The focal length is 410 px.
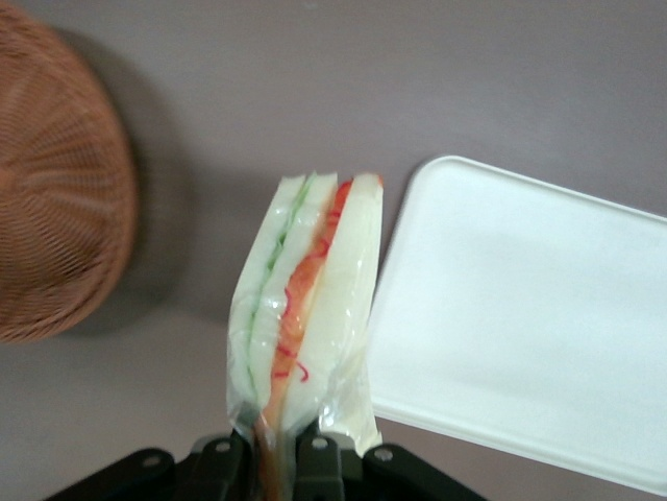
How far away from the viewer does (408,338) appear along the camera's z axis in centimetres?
39.6

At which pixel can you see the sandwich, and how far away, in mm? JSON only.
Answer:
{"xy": [306, 314], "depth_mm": 136}

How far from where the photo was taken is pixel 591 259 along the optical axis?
0.37 meters

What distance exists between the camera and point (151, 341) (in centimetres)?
42.1

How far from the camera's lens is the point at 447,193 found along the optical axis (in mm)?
362

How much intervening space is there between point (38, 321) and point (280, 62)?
0.32m

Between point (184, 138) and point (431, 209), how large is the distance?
234mm

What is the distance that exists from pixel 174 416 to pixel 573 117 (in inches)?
19.32

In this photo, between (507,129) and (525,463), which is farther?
(525,463)

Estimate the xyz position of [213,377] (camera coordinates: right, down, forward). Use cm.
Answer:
(-13.0, 12.8, 42.7)

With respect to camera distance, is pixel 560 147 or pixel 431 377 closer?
pixel 560 147

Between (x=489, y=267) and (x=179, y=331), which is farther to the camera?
(x=179, y=331)

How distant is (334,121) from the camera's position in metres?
0.35

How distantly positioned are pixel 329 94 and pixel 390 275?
0.558ft

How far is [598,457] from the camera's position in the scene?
415 mm

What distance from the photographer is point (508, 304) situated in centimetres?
38.2

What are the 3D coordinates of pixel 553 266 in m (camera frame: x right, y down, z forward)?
(0.201, 0.010, 0.371)

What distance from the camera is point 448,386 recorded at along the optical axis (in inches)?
16.03
